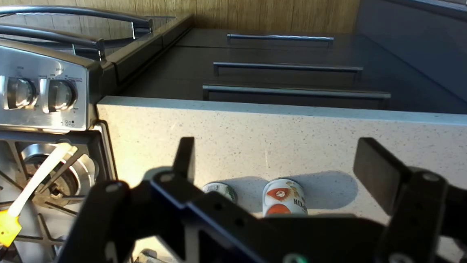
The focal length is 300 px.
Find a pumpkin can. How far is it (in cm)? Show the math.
Location: (284, 198)
Edge pixels: (262, 197), (304, 196)
Span in the image = sqrt((304 - 262)^2 + (197 - 196)^2) = 42 px
True span ≈ 6.8 cm
Depth = focal length * true span / span in the image = 300 * 6.8 / 42 = 48.6 cm
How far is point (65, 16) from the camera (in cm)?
103.0
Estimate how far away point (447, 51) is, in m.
0.643
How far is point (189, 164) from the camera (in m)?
0.130
